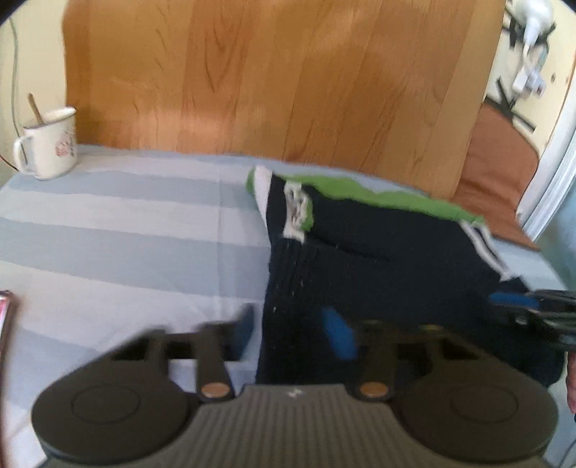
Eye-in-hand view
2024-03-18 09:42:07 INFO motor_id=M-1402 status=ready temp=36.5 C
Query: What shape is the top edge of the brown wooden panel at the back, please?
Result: Curved, sloping down at the right
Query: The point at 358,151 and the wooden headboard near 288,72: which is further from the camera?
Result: the point at 358,151
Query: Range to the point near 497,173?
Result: 493 mm
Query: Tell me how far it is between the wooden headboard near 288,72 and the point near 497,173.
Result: 529 mm
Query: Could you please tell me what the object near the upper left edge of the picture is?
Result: A white mug
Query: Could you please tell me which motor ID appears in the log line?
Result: M-1402
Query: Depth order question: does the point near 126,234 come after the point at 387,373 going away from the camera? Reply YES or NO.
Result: YES
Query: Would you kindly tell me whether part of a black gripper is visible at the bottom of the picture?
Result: Yes, part of a black gripper is visible at the bottom.
